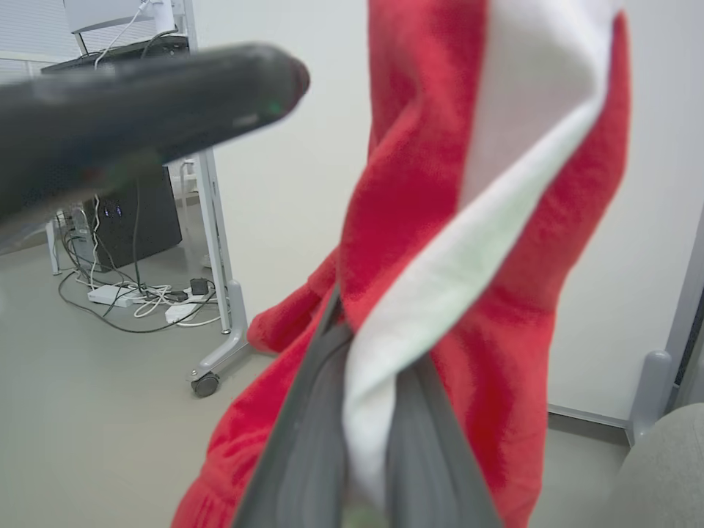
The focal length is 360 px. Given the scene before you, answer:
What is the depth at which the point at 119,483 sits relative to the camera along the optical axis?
698 mm

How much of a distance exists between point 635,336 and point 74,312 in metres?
1.78

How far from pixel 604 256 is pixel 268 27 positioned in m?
0.76

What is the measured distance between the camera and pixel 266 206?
86.4 centimetres

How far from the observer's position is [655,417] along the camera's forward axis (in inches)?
24.67

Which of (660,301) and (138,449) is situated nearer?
(660,301)

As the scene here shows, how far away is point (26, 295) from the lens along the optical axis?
1.60m

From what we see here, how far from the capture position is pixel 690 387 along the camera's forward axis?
584mm

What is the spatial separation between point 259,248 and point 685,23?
0.89m

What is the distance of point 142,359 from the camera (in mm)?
1092

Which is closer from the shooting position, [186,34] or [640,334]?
[640,334]

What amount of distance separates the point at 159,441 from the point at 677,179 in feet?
3.56

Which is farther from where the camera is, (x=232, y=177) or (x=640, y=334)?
(x=232, y=177)

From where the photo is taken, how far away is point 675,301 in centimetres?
55.6

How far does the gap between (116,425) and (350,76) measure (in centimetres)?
92.3

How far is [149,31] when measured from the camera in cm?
113.7

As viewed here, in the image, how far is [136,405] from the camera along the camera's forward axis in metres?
0.91

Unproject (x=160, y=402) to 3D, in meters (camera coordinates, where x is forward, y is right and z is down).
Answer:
(0.914, -0.479, 0.348)

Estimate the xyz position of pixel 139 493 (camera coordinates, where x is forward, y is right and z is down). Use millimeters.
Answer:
(677, -398, 431)

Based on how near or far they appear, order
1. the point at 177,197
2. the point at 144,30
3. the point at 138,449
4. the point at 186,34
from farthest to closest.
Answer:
the point at 177,197
the point at 144,30
the point at 186,34
the point at 138,449

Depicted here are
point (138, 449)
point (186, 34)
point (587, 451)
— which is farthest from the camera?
point (186, 34)

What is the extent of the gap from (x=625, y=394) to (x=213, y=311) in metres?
1.25

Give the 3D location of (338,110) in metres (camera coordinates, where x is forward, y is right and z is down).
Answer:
(0.705, -0.027, -0.302)
